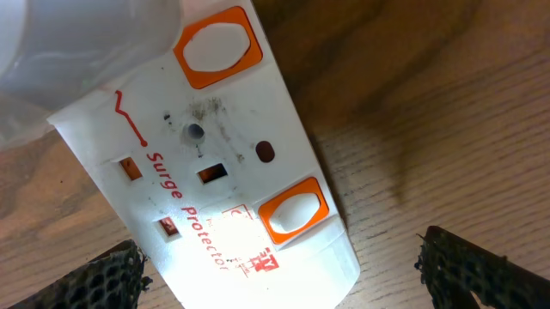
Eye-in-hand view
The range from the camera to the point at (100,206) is 116 mm.
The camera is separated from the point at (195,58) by 72 mm.
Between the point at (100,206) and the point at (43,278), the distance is 52 mm.
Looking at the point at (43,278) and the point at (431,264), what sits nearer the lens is the point at (431,264).
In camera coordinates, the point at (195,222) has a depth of 87 mm.
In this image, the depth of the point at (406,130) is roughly 103 mm.
